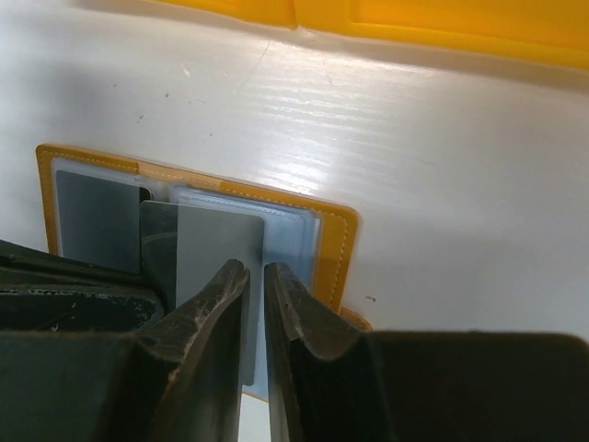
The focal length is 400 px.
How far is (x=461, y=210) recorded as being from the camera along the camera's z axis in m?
0.142

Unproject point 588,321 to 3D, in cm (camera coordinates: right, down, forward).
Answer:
(9.8, 3.4, 14.0)

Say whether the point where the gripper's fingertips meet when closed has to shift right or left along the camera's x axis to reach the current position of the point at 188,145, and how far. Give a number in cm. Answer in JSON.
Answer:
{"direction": "left", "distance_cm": 3.1}

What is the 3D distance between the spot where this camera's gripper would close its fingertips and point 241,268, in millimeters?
13

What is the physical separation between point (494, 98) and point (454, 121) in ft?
0.042

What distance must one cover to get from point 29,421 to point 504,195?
0.467ft

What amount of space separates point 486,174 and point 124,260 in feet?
0.524

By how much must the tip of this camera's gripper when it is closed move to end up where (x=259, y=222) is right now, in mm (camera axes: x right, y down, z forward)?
(0, -17, 14)

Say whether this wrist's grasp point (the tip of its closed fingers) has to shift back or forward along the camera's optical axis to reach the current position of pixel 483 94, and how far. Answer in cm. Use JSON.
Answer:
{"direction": "back", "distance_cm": 1.9}

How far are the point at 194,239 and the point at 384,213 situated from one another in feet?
0.265

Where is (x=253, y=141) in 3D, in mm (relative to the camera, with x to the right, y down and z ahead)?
(-17, -32, 159)

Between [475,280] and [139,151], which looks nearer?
[475,280]

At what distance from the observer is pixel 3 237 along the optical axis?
0.227 meters

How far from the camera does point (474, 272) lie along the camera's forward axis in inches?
5.78

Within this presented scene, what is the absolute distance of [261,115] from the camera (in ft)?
0.507

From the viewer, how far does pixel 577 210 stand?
13.1 cm

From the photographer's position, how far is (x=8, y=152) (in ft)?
0.673

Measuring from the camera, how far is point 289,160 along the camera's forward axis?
0.156 metres

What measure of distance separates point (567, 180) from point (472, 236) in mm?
32

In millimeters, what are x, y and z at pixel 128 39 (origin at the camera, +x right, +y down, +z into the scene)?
(-71, -78, 163)

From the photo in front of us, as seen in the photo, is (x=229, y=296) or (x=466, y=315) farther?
(x=466, y=315)

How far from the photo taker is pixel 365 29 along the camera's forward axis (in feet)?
0.342

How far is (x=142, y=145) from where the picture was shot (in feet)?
0.578

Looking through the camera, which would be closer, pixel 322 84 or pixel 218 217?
pixel 322 84

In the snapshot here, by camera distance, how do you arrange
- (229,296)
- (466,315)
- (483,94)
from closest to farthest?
(229,296), (483,94), (466,315)

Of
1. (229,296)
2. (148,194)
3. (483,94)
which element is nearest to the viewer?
(229,296)
